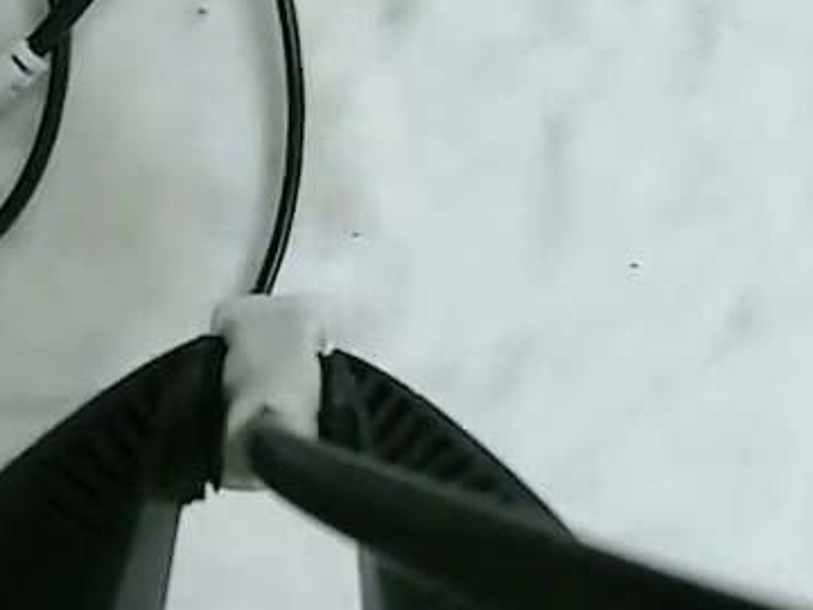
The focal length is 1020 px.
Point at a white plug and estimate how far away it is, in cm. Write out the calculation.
Pixel: (267, 337)
Opposite edges: (224, 394), (321, 387)
Size in the image = √((321 - 224)² + (394 - 387)²) = 97 px
Actual size ≈ 1.2 cm
Depth = focal length · actual size / size in the image = 1020 · 1.2 / 97 = 12.6 cm
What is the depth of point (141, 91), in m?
0.199
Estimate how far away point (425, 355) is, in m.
0.191
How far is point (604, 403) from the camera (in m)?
0.187
